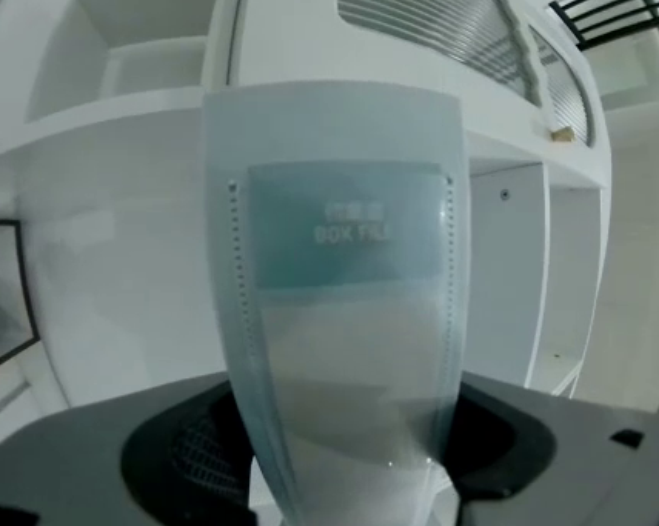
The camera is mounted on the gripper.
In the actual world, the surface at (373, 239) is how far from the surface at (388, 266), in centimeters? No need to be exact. My estimate is 1 centimetre.
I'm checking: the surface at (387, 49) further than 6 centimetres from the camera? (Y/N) Y.
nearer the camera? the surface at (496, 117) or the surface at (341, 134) The surface at (341, 134) is nearer.
